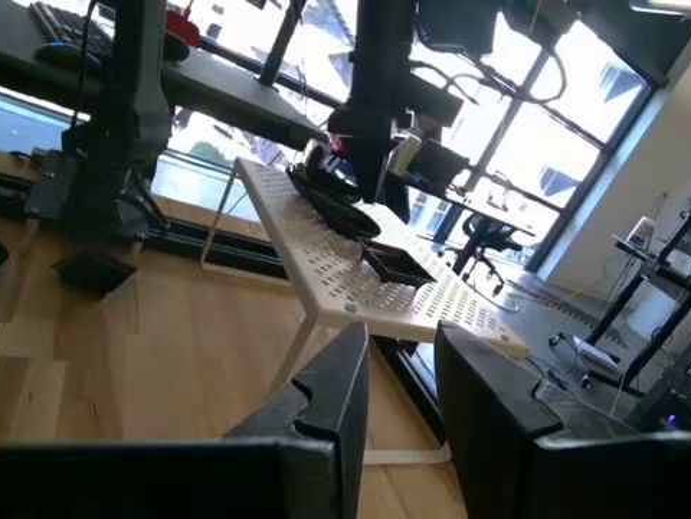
(1) closer one? the surface at (513, 366) / the surface at (491, 26)
Solution: That's the surface at (513, 366).
(2) closer one? the surface at (565, 183) / the surface at (169, 276)
Solution: That's the surface at (169, 276).
(3) closer one? the surface at (683, 42) / the surface at (307, 90)
Solution: That's the surface at (307, 90).
(4) distance camera the surface at (310, 175)
Report lengths in centimeters.
Solution: It's roughly 54.0 cm from the lens.
(5) Give an estimate of the distance between the surface at (491, 26) and the surface at (683, 42). Report lengths in centimeters.
Solution: Somewhere around 486.3 cm.
